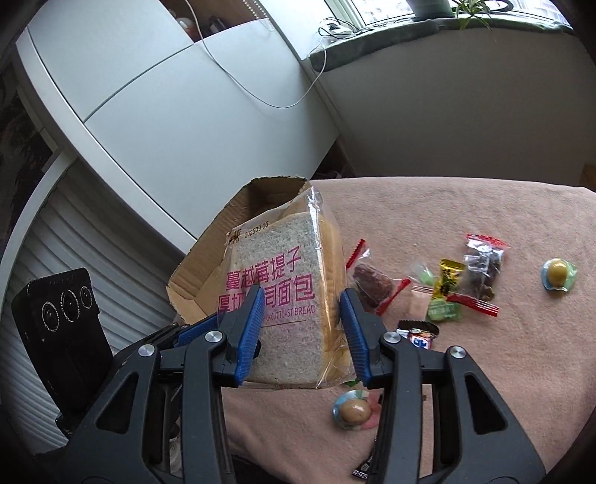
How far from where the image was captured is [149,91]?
314 millimetres

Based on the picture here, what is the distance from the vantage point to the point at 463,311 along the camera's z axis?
0.552 feet

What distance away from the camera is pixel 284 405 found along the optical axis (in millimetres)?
194

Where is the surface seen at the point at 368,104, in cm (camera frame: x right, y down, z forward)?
(22.4, -42.4, 63.0)

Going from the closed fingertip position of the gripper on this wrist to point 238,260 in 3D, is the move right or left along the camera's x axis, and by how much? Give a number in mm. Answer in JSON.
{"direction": "left", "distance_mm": 41}

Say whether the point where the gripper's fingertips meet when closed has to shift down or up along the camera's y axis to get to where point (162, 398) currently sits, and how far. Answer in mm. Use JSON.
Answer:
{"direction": "down", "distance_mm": 20}

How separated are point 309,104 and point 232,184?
0.398m

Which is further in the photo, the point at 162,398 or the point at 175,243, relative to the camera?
the point at 175,243

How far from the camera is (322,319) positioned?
3.96 inches

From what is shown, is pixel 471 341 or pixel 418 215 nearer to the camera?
pixel 471 341

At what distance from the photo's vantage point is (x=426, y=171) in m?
0.717

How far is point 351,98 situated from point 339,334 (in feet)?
2.472

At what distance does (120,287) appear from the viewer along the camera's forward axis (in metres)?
0.422

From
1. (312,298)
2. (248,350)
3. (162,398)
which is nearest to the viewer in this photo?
(162,398)

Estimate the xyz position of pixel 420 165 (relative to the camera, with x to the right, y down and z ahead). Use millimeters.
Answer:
(434, -250, 716)

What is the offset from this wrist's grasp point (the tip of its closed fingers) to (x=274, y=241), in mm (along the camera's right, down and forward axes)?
(-16, -33, 4)

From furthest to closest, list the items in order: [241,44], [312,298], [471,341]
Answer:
[241,44] > [471,341] > [312,298]

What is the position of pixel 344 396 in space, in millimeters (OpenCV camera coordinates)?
(42, 151, 173)

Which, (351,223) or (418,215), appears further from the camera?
(351,223)

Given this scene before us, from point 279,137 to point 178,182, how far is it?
30.8 centimetres

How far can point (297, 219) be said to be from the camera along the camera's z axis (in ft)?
0.426

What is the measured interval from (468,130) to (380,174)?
0.416m

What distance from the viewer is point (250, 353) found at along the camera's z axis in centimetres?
8.2

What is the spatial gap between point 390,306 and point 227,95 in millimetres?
538

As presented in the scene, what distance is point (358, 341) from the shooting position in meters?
0.076

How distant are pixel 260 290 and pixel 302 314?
0.026m

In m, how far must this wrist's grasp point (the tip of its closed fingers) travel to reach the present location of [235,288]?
0.043
